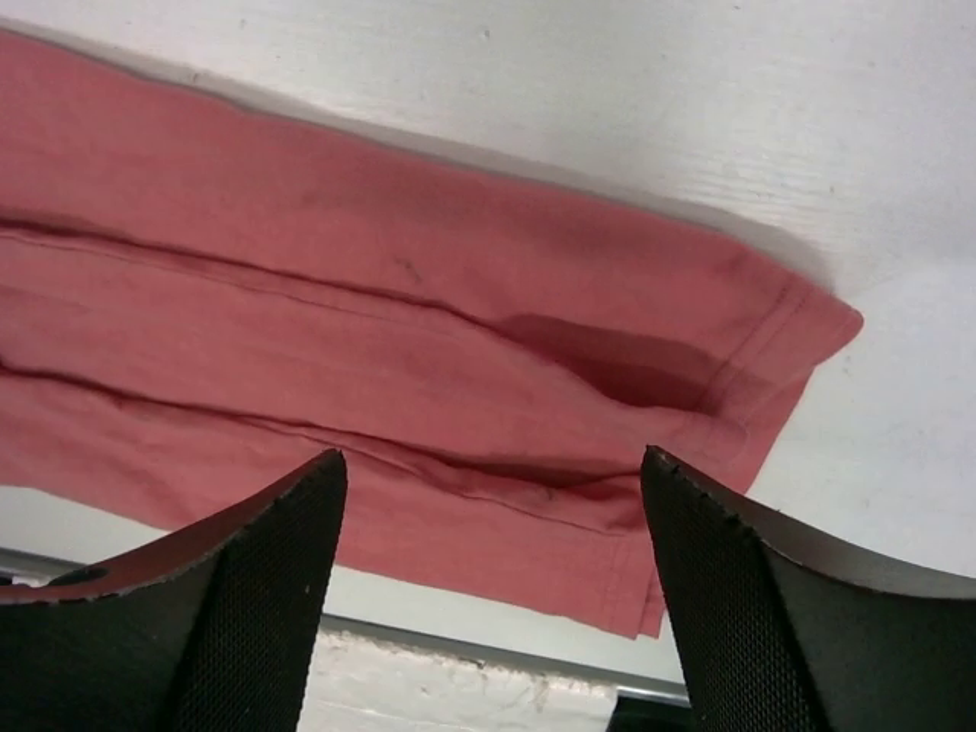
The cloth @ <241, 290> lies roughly 15.0 cm from the fingertips.
